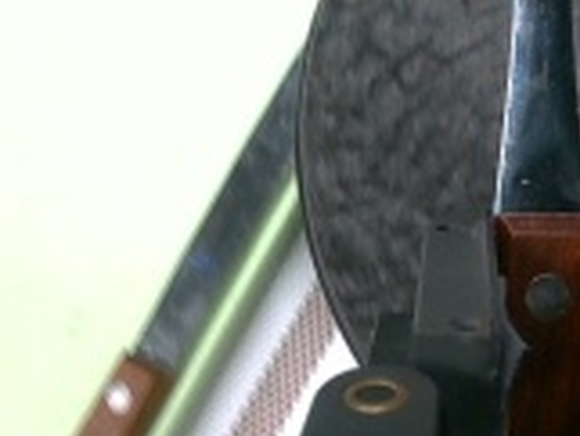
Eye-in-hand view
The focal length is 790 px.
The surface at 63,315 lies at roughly 218 millimeters from the camera.
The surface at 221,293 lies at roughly 195 millimeters from the camera.
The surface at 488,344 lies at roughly 71 millimeters from the camera.
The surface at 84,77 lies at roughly 242 millimeters from the camera.
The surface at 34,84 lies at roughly 250 millimeters from the camera.
